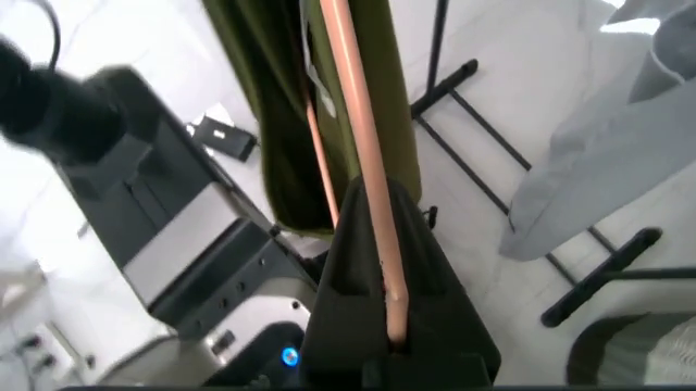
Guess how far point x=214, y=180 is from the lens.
Measured from the camera, point x=214, y=180 is 14.7 in away.
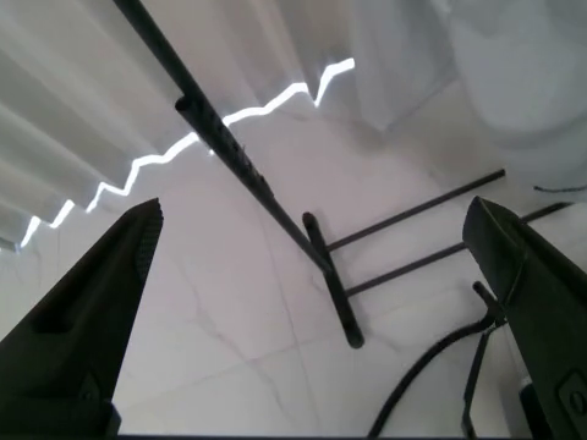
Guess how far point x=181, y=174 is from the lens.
Measured from the camera, point x=181, y=174 is 56.6 in away.
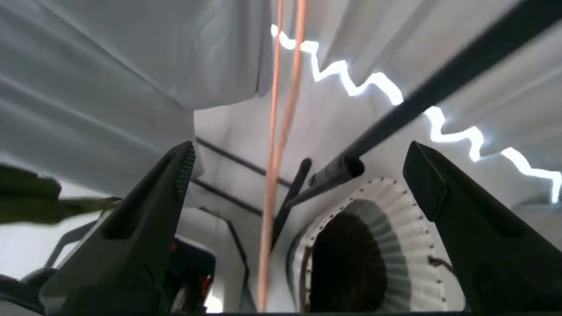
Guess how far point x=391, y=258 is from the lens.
Measured from the camera, point x=391, y=258 is 34.4 in away.
